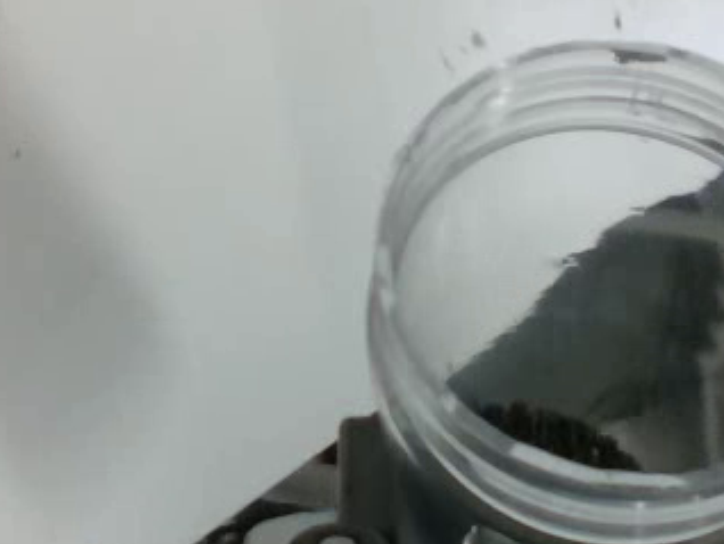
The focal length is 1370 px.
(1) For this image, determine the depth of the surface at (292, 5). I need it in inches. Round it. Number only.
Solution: 17
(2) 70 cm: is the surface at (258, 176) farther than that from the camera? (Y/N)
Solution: N
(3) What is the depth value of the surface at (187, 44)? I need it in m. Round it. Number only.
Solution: 0.40
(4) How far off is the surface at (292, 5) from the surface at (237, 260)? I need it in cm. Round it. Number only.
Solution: 8
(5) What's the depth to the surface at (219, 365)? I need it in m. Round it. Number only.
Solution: 0.42
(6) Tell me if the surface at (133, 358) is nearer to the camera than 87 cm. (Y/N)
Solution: Y
